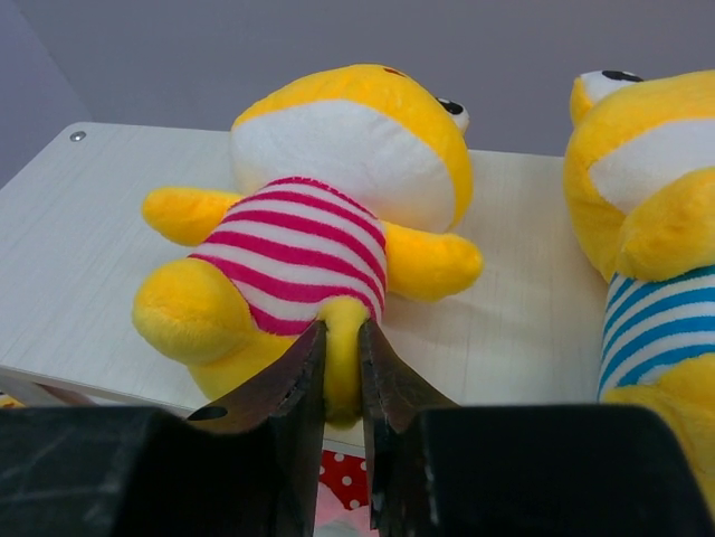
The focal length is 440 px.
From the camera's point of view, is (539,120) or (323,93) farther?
(539,120)

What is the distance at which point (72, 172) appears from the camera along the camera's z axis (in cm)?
30.4

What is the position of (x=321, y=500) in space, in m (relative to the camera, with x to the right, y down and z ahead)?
(-0.032, 0.190, 0.365)

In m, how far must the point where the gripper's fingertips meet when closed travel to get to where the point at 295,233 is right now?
0.04

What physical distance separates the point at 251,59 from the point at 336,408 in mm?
426

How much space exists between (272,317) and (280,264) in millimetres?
18

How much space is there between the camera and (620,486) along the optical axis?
0.03 metres

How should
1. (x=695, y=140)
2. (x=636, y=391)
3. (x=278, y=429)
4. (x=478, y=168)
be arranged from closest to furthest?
(x=278, y=429) < (x=636, y=391) < (x=695, y=140) < (x=478, y=168)

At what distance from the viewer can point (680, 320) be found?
12.2cm

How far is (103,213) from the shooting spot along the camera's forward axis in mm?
275

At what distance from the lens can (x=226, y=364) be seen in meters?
0.15

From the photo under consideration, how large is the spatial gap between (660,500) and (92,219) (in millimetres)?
310

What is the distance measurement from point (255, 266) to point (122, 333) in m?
0.11

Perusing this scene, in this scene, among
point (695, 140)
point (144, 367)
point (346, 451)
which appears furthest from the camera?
point (144, 367)

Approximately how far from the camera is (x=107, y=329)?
0.22 meters

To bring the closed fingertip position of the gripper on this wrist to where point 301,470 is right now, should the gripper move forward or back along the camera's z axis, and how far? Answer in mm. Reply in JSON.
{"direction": "back", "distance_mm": 68}

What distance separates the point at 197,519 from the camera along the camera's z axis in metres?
0.04

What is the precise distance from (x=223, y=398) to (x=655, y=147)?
157 mm

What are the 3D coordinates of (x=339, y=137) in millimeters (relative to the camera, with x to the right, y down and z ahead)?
(-8, -54, 177)

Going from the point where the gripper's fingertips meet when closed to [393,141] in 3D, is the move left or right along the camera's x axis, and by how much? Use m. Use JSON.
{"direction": "right", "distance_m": 0.019}

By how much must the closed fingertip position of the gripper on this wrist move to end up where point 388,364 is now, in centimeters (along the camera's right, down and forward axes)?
(1.2, 0.2, -4.8)

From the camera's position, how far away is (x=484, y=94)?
375 mm

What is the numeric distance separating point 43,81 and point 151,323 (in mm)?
634

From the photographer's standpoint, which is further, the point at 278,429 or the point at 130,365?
the point at 130,365

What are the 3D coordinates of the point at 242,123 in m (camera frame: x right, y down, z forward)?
(-0.054, -0.068, 0.203)

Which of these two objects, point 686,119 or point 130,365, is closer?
point 686,119

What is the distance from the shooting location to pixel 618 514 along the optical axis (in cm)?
3.0
